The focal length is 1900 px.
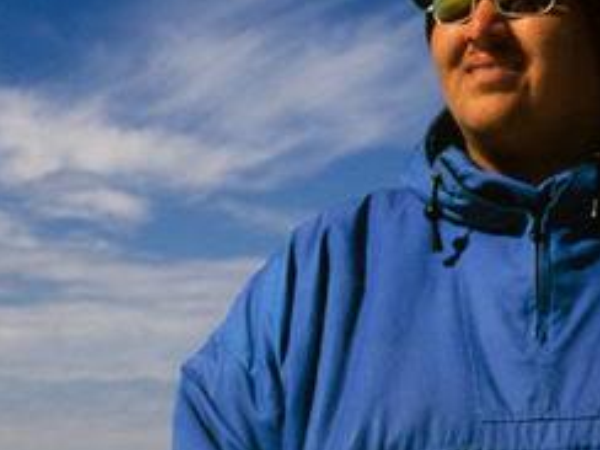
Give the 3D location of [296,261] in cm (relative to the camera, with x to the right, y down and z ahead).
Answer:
(0, 4, 197)

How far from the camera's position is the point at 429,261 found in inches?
76.1

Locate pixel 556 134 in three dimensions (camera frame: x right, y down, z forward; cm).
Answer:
(26, -9, 193)

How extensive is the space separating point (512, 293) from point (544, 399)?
120mm

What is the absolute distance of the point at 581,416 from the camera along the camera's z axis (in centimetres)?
177

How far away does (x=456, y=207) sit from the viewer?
1.91 meters

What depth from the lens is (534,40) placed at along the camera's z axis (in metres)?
1.89

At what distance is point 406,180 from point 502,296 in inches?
7.4

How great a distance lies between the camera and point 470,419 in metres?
1.79

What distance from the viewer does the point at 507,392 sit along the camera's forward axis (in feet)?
5.92

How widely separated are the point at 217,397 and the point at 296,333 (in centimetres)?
11

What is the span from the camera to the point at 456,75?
1.92 metres

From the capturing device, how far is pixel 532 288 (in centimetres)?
185

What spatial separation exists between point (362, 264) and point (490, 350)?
0.19 metres

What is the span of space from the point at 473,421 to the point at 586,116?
36 cm

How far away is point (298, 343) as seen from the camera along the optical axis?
6.27ft

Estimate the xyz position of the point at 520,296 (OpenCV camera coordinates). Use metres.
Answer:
(0.21, 0.07, 1.85)

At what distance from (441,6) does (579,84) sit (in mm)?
162
